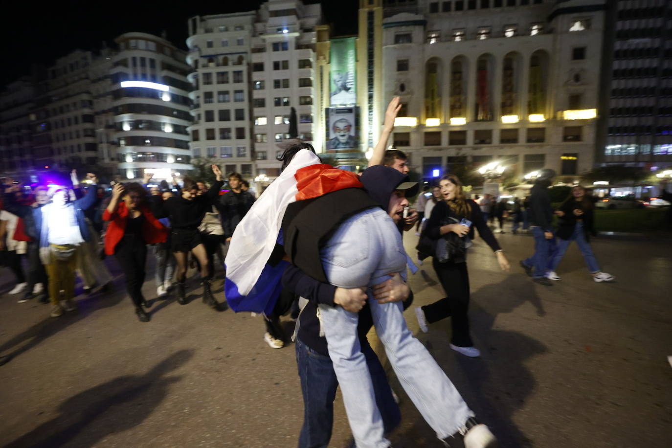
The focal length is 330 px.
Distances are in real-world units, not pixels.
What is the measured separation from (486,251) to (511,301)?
4231 mm

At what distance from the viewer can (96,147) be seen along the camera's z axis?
206ft

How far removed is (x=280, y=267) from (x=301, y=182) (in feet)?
1.87

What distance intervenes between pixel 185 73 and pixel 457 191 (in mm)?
74409

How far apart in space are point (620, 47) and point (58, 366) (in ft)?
238

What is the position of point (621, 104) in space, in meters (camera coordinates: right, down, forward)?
(44.21, -18.42, 50.62)

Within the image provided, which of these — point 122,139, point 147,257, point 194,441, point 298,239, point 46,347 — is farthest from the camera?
point 122,139

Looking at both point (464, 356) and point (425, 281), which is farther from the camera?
point (425, 281)

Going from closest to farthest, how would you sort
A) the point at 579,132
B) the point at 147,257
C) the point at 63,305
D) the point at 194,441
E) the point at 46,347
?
1. the point at 194,441
2. the point at 46,347
3. the point at 63,305
4. the point at 147,257
5. the point at 579,132

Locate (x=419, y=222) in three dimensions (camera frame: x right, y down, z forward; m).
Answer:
(3.12, -0.05, 12.16)

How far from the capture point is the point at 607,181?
33.9m

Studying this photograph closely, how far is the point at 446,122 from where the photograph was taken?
154 ft

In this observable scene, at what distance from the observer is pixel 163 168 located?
57656 millimetres

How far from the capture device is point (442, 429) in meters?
1.45

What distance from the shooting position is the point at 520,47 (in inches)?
1769

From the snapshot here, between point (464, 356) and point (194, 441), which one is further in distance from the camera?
point (464, 356)

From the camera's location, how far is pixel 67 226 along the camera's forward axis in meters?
4.79

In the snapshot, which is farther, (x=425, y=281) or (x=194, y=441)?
(x=425, y=281)

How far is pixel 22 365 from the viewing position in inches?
135

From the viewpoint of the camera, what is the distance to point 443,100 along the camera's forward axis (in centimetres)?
4681

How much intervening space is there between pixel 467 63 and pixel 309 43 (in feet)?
80.8

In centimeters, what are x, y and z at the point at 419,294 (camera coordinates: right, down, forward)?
(141, 118, 549)

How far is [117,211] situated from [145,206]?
0.47 m
